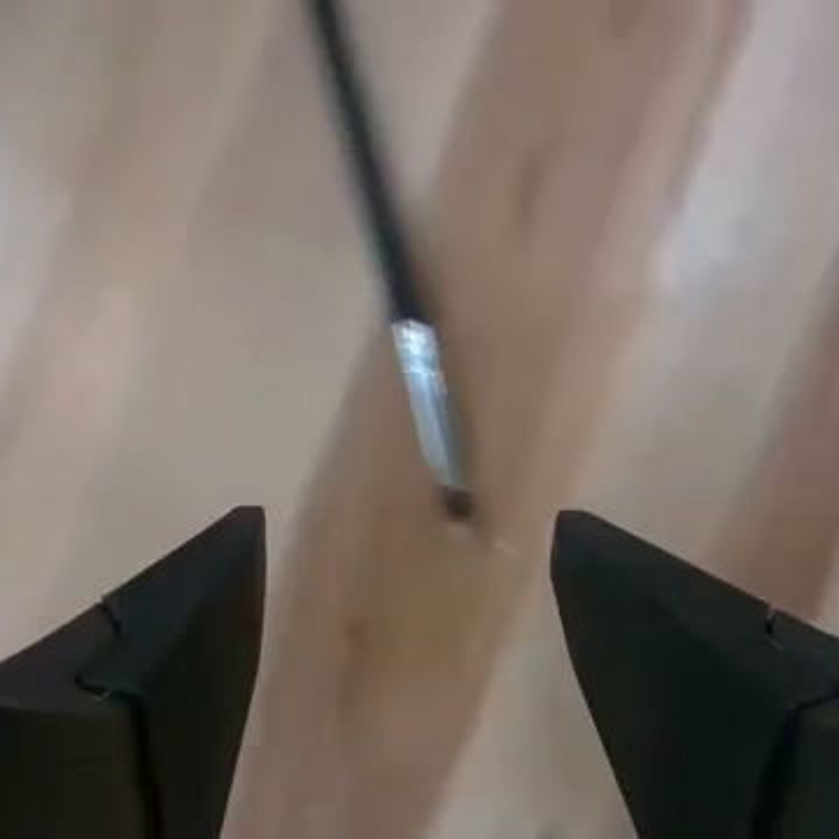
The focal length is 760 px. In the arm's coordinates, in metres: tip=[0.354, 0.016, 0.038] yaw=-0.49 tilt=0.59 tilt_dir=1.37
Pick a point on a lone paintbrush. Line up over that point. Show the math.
Lone paintbrush: pixel (383, 257)
Spot straight below the gripper: (427, 563)
Gap right in the picture: about -0.006 m
Gap up in the picture: about 0.058 m
Picture right, in the arm's axes = (cos(yaw), sin(yaw)) = (cos(-0.49), sin(-0.49)) = (0.882, -0.471)
Picture up, in the arm's axes = (-sin(yaw), cos(yaw)) = (0.471, 0.882)
Move = gap right * picture right + gap up * picture up = -0.006 * (0.882, -0.471) + 0.058 * (0.471, 0.882) = (0.022, 0.054) m
Goal = tip + move = (0.354, 0.016) + (0.022, 0.054) = (0.376, 0.070) m
Length of the move = sqrt(0.022^2 + 0.054^2) = 0.058 m
Already lined up (within 0.02 m)? 0.058 >= 0.02, so no
